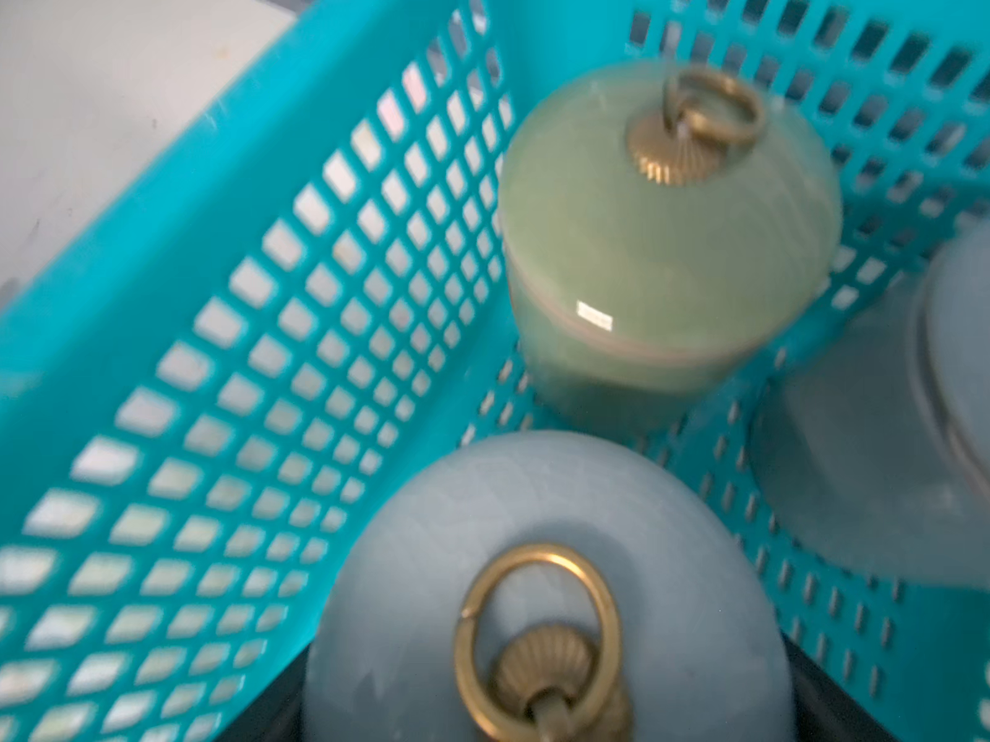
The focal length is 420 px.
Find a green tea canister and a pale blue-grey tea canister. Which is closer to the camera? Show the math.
Green tea canister: at (666, 245), depth: about 8.6 cm
Pale blue-grey tea canister: at (545, 546), depth: about 6.2 cm
Compare the depths: 6.2 < 8.6
Closer to the camera: pale blue-grey tea canister
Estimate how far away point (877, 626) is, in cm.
14.7
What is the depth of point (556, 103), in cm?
10.0
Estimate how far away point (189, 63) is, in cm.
25.4
